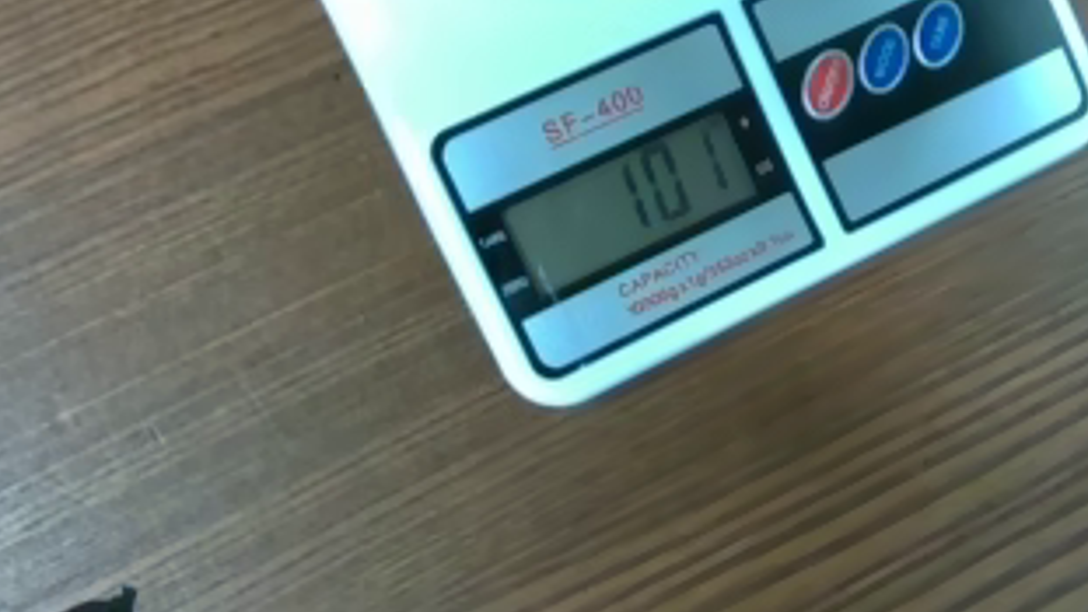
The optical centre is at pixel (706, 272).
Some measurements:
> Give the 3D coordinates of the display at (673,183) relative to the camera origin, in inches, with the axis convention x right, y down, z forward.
-0.3, -0.7, 9.5
